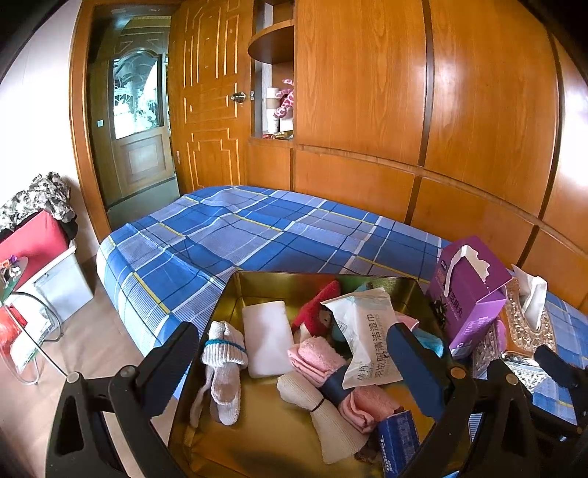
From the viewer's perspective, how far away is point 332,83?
488 mm

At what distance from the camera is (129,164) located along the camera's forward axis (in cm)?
246.3

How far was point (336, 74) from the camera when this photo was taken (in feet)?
1.525

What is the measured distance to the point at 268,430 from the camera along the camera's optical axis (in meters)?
0.190

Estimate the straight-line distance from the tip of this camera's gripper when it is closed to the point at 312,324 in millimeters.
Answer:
138

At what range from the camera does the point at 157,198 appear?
2655 millimetres

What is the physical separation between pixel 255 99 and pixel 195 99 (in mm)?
531

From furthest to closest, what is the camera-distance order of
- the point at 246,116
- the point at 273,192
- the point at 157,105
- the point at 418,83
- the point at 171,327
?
the point at 157,105, the point at 246,116, the point at 273,192, the point at 418,83, the point at 171,327

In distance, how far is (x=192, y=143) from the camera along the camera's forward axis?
1.459 m

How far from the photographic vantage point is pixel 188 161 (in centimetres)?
157.7

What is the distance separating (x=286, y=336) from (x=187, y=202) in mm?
631

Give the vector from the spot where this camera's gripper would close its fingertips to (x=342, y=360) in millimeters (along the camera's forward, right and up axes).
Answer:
(82, 52, -72)

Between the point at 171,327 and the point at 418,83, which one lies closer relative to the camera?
the point at 171,327

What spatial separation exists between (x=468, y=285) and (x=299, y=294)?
238 millimetres

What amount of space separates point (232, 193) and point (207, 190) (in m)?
0.120

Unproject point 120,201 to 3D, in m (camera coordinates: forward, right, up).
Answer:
(2.455, -2.430, 0.789)

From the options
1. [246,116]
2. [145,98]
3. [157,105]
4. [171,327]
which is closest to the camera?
[171,327]

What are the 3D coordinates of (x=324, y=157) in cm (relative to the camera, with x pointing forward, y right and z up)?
(62.8, 9.7, 29.8)

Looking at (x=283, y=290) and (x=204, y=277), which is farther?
(x=204, y=277)

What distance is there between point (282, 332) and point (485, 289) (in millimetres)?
241

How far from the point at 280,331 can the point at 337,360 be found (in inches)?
3.23

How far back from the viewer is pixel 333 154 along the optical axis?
23.86 inches

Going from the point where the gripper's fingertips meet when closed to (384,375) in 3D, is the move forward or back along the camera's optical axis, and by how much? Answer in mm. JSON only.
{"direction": "forward", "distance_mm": 52}

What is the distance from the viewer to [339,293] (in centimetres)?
31.3

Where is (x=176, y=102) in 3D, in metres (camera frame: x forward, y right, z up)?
(1.315, -0.918, 1.229)

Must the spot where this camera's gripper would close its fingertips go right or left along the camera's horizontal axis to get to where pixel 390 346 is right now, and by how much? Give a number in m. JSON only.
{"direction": "right", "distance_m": 0.049}

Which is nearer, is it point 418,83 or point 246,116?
point 418,83
